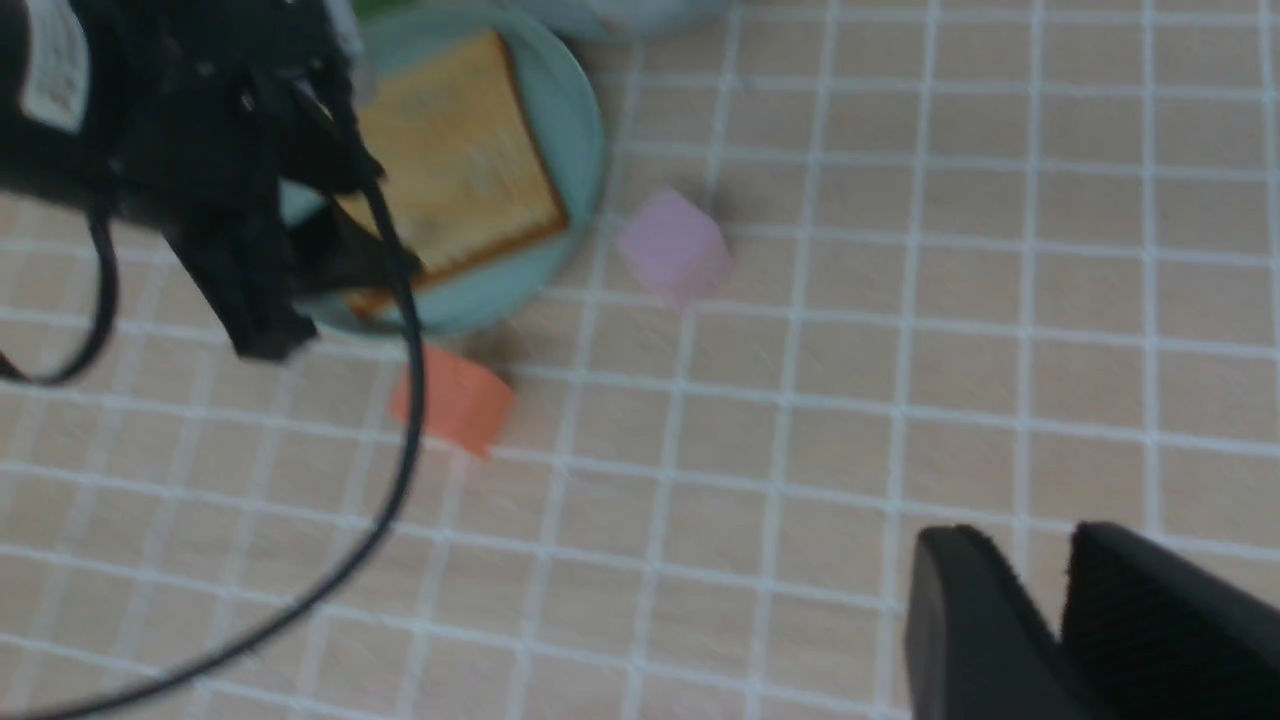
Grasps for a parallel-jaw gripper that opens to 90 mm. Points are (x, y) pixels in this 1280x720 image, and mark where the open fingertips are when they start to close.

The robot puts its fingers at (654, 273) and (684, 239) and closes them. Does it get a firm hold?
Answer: No

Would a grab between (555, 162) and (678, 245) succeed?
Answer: No

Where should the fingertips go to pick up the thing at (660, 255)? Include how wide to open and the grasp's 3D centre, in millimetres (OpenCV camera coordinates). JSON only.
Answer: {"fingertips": [[633, 306], [722, 219]], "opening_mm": 58, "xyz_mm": [9, -53, 419]}

